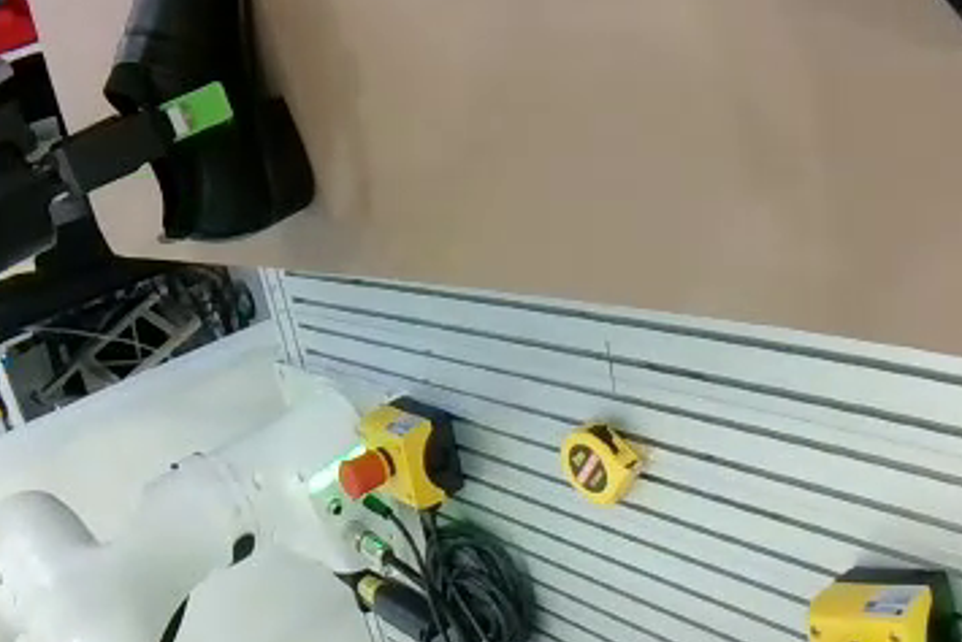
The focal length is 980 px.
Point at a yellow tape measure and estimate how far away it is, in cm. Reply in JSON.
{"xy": [602, 464], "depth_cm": 71.0}
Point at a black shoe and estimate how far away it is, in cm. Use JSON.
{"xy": [237, 180], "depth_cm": 59.4}
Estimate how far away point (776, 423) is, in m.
0.584
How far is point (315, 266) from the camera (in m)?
0.673
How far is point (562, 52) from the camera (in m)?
0.412
